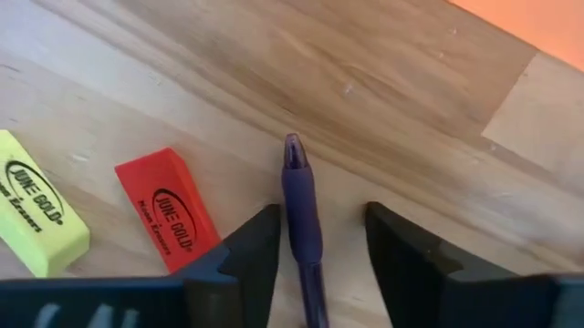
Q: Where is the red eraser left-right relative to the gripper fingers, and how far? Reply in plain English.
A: The TCP must translate sideways to align with the red eraser, by 5.1 cm left.
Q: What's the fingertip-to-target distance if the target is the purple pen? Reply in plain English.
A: The purple pen sits 1.7 cm from the gripper's fingertips.
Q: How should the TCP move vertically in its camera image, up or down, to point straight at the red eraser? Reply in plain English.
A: Going by the hand-eye camera, the hand must shift toward the red eraser up.
